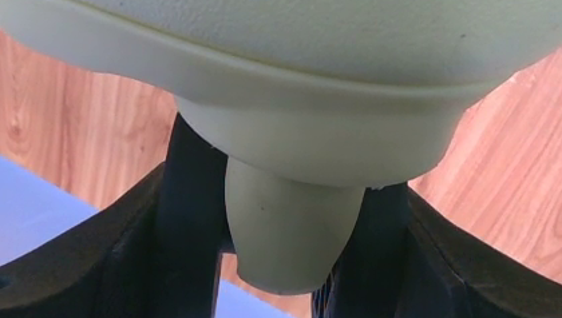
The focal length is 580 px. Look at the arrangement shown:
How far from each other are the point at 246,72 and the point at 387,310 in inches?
2.53

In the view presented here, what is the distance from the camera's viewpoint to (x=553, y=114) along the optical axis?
0.309m

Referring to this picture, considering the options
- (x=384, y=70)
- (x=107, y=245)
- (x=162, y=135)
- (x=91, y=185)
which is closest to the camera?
(x=384, y=70)

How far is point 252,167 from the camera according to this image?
93mm

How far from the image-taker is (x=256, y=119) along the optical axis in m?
0.080

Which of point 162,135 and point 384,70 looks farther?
point 162,135

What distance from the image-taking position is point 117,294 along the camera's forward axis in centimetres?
9.4

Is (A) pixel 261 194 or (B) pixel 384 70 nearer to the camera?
(B) pixel 384 70

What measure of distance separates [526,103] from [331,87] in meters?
0.272

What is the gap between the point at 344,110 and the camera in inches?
2.96

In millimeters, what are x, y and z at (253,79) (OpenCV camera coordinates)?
(-3, -10, 72)

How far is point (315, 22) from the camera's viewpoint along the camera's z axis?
6.3cm

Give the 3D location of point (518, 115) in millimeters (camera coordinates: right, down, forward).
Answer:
(132, -24, 316)

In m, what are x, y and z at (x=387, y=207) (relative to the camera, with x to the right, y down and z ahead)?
(0.020, 0.009, 0.109)

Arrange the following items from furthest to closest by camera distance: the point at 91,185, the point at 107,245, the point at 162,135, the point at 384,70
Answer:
the point at 91,185 → the point at 162,135 → the point at 107,245 → the point at 384,70

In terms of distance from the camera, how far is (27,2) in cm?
7.1

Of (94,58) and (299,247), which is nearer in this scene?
(94,58)

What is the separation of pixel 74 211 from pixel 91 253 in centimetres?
47.6

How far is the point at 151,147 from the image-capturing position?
16.94 inches

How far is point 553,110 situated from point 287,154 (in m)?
0.269

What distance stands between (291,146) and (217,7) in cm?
2.5

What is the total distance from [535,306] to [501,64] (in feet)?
0.095

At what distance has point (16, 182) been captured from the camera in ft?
1.777
